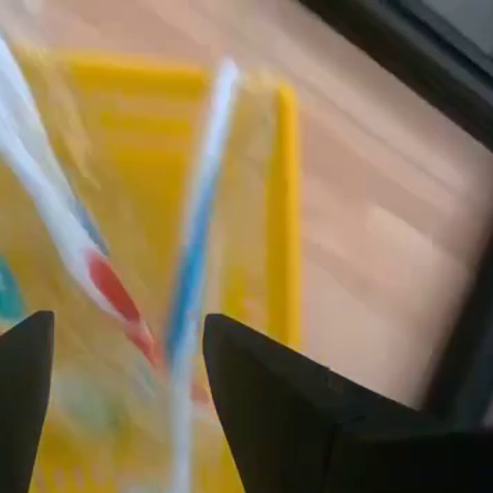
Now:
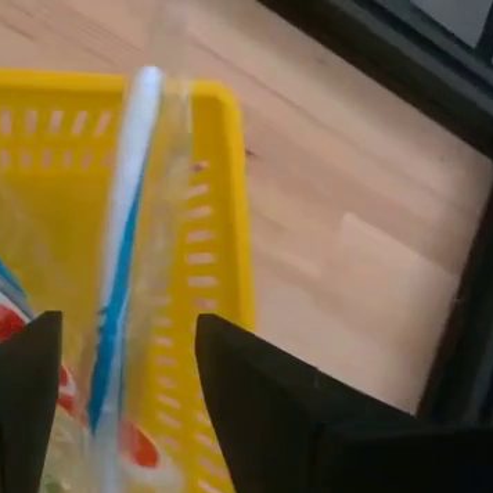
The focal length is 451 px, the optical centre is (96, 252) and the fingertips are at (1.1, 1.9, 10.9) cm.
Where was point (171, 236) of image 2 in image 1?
[233, 218]
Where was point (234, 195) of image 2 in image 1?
[290, 188]
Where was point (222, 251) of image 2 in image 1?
[274, 233]
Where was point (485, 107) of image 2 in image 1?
out of view
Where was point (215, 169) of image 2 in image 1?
[275, 161]
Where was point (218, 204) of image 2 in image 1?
[275, 193]
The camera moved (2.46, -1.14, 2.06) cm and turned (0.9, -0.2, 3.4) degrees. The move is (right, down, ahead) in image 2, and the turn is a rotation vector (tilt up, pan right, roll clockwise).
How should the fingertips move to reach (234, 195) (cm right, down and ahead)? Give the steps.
Match in image 1: (290, 188)
Lens distortion: small
Without the rotation = (290, 188) rotated by (-0.9, 0.2, -3.4) degrees = (287, 184)
Parallax in x = 287 - 234 = 53 px
Pixels from centre = 287 - 96 = 191 px
Depth = (focal length × move right - pixels from centre × move ahead) / parallax = (451 × 2.46 - 191 × 2.06) / 53 = (1109.46 - 393.46) / 53 = 716 / 53 = 13.5 cm
Right of the camera = (x - centre x) × depth / focal length = (234 - 96) × 13.5 / 451 = 4.1 cm
Down from the camera = (y - centre y) × depth / focal length = (195 - 252) × 13.5 / 451 = -1.7 cm
Offset = (right, down, depth) - fingertips = (4.1, -1.7, 13.5) - (1.1, 1.9, 10.9) = (3.0, -3.6, 2.6) cm
If I closed now, would that point be between the fingertips? no
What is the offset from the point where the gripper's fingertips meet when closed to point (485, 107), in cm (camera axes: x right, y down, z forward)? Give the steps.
Match in image 1: out of view, so can't triangulate
Depth by eye ≈ 20.3 cm
Right of the camera ≈ 17.8 cm
Down from the camera ≈ -6.6 cm
Offset = (right, down, depth) - fingertips = (17.8, -6.6, 20.3) - (1.1, 1.9, 10.9) = (16.7, -8.5, 9.4) cm
If I closed now, would that point be between the fingertips? no
